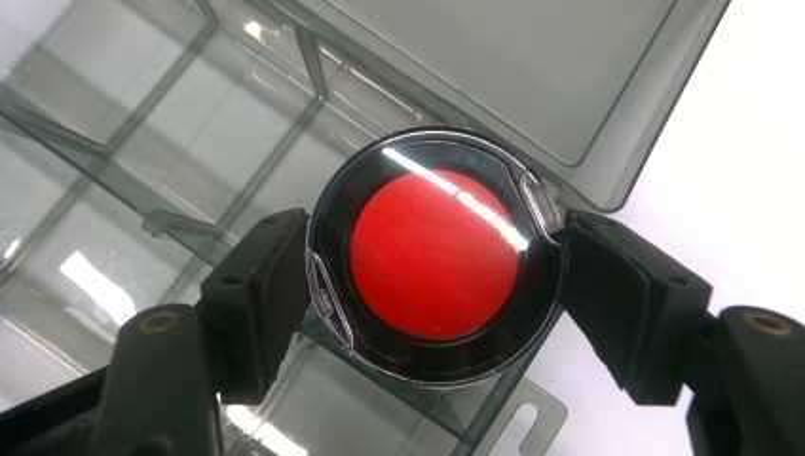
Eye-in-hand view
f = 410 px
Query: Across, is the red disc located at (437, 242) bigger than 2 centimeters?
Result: Yes.
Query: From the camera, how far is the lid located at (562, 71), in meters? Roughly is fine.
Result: 0.15
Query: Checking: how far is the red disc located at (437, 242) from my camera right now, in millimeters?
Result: 86
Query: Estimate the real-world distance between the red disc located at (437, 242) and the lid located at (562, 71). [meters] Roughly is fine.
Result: 0.11
